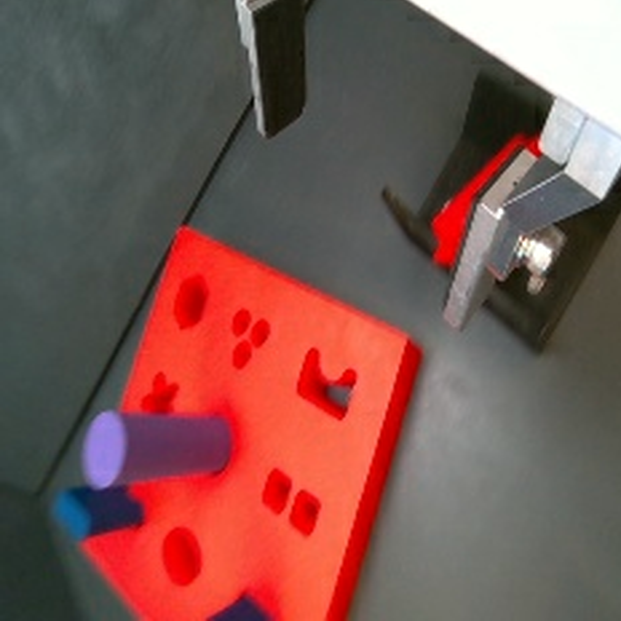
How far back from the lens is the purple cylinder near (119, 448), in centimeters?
23.7cm.

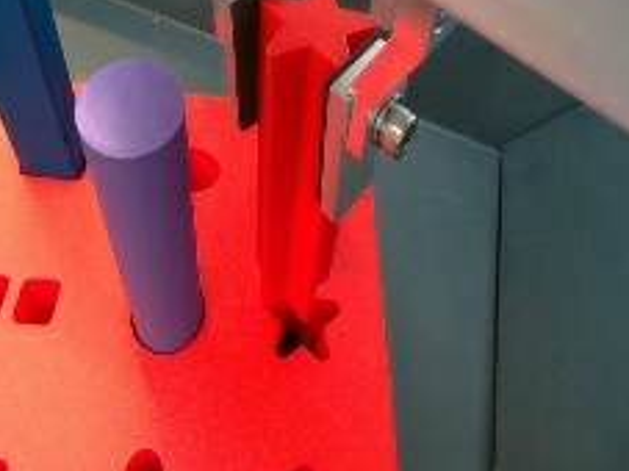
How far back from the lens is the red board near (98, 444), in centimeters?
18.0cm.

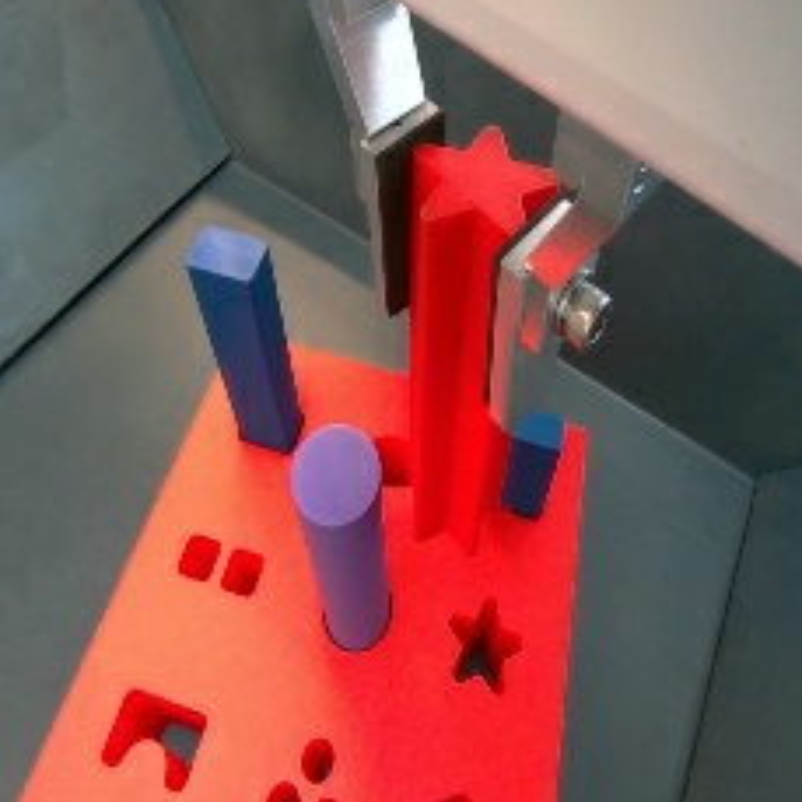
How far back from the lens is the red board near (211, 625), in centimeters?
27.2cm.

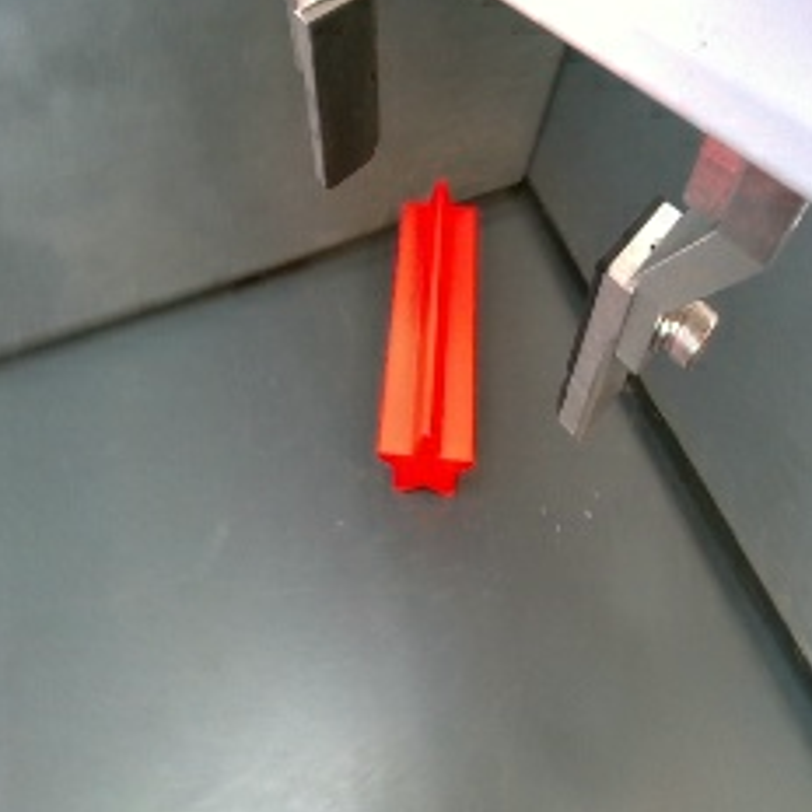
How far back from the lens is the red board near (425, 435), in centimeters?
18.9cm.

